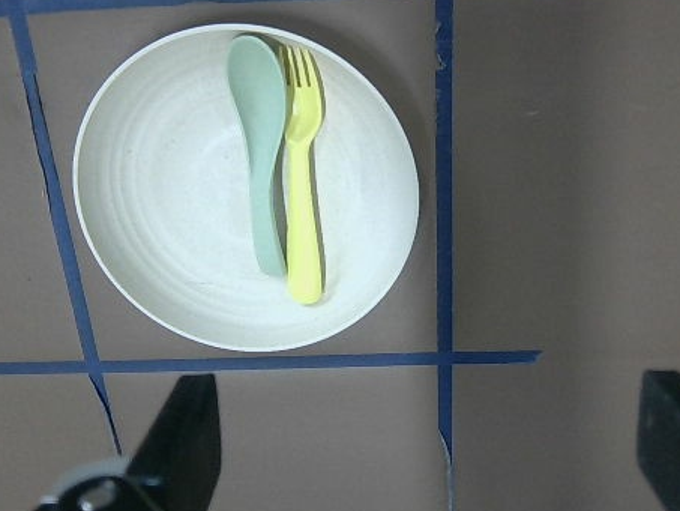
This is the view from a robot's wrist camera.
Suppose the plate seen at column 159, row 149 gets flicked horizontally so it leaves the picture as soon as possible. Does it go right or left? Left.
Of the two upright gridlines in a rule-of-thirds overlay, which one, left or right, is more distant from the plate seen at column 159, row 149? Right.
